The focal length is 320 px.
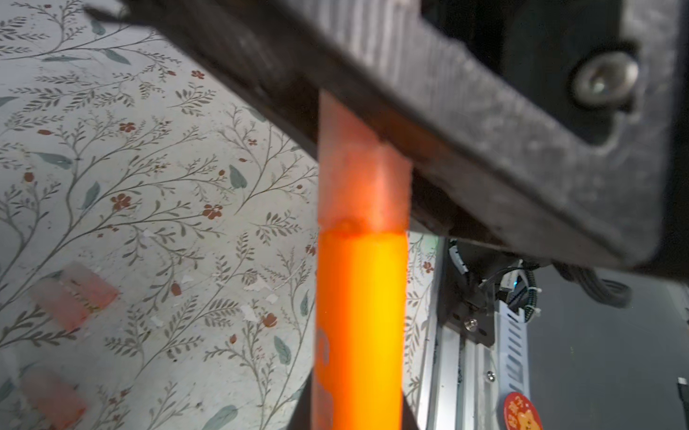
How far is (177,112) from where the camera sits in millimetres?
368

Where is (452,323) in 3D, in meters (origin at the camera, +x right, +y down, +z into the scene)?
(0.117, 0.109, 0.352)

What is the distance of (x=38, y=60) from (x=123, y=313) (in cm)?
28.3

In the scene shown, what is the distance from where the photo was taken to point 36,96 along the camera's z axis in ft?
1.012

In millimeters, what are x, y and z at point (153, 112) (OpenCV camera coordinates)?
(-213, -108, 354)

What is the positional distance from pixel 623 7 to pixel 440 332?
1.140 ft

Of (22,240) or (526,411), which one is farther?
(526,411)

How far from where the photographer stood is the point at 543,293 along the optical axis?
454 mm

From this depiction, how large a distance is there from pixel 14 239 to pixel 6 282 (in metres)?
0.033

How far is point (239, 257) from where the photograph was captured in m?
0.303

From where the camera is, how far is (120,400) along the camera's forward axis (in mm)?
217

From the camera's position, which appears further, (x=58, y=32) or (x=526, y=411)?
(x=58, y=32)

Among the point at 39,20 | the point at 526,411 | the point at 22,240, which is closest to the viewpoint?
the point at 22,240

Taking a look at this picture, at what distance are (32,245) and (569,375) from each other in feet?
1.797

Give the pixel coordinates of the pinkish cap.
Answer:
(361, 170)

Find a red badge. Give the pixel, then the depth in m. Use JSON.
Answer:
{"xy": [523, 415], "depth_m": 0.322}

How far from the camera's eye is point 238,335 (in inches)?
10.49

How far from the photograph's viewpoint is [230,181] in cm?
34.6

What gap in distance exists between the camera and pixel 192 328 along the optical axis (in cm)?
25.6
